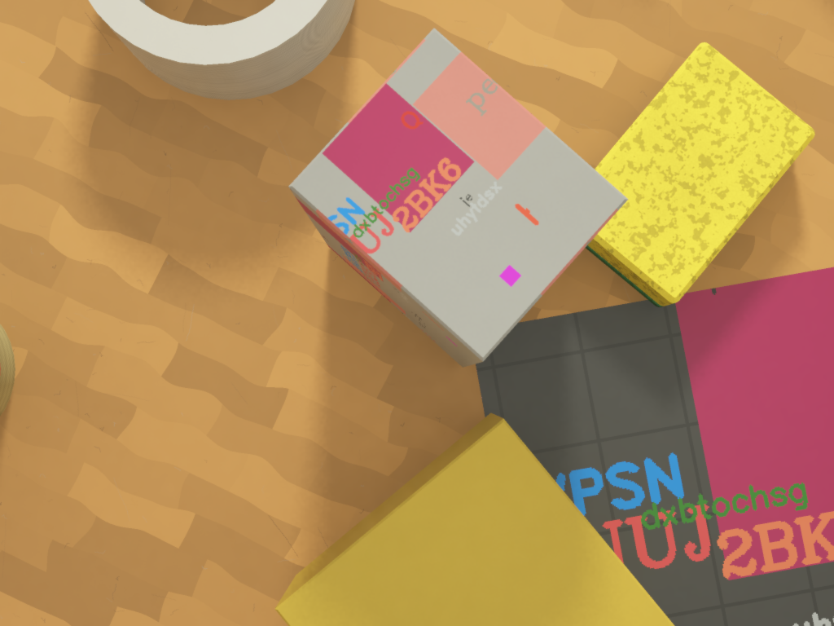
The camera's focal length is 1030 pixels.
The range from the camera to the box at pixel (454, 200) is two hundred ninety millimetres.
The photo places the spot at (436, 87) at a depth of two hundred ninety-two millimetres.
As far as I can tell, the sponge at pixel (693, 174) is three hundred ninety-eight millimetres from the camera.
